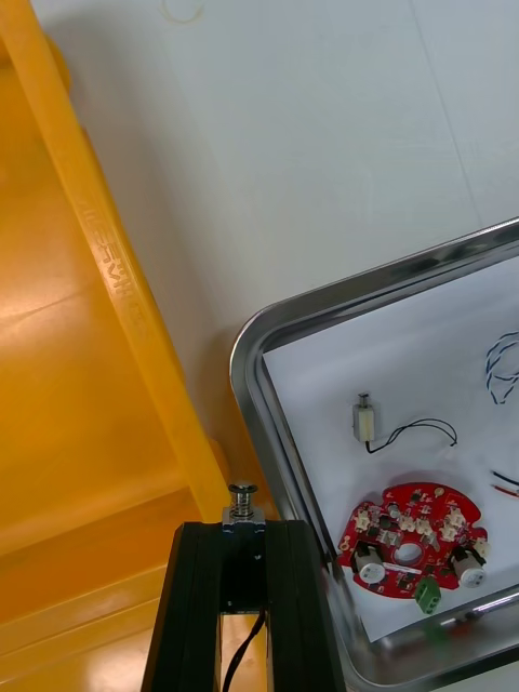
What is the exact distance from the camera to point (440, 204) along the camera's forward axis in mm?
254

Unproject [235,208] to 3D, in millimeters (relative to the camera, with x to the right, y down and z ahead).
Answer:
(-8, -75, 250)

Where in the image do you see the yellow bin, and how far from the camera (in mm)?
(76, 378), 257 mm

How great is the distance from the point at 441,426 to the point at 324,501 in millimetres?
88

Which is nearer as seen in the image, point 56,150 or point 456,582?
point 56,150

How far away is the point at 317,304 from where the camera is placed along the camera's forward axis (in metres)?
0.23

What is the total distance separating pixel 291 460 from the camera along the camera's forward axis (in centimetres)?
25.7

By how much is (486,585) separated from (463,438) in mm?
106

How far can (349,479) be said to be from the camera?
0.886 ft

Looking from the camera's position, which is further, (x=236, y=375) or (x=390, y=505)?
(x=390, y=505)

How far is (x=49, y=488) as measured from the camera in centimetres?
26.4

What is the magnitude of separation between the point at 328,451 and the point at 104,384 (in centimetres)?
14.5

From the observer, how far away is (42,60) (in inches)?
6.90

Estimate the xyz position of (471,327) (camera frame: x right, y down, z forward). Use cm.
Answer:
(13.8, -0.5, 26.2)

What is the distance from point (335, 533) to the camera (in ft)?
0.90

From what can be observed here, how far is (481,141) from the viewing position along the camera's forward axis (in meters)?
0.25

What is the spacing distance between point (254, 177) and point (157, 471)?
0.19 metres

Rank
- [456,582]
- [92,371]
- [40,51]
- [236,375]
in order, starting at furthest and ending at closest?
[456,582]
[92,371]
[236,375]
[40,51]
